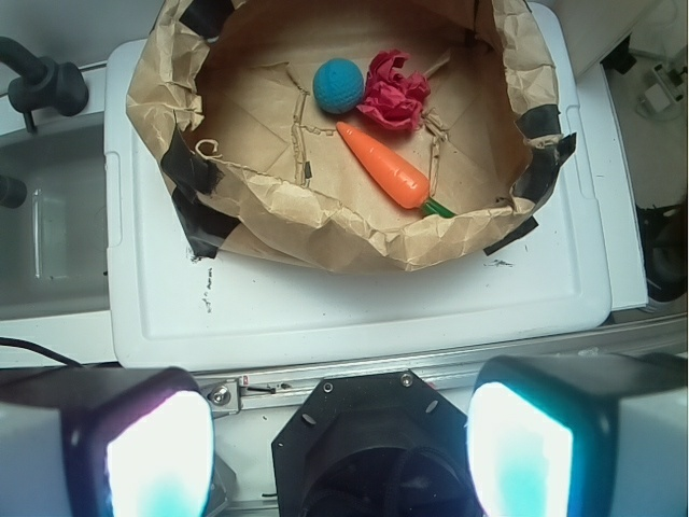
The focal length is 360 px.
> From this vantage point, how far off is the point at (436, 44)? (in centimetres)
30.2 cm
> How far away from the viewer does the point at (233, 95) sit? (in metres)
0.307 m
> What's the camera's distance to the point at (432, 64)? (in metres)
0.301 m
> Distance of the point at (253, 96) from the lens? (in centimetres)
30.7 cm
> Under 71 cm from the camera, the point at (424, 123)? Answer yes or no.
yes
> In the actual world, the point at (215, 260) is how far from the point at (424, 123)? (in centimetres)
21.5 cm
